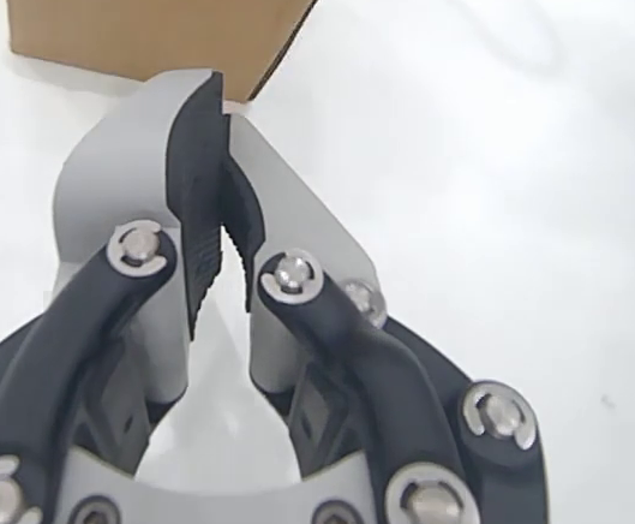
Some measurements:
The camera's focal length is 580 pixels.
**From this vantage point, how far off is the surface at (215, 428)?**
~0.177 m.

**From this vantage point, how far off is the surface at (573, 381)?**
~0.228 m.

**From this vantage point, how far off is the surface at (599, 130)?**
~0.263 m.

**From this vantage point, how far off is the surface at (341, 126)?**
~0.213 m.

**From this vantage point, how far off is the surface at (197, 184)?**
~0.103 m.

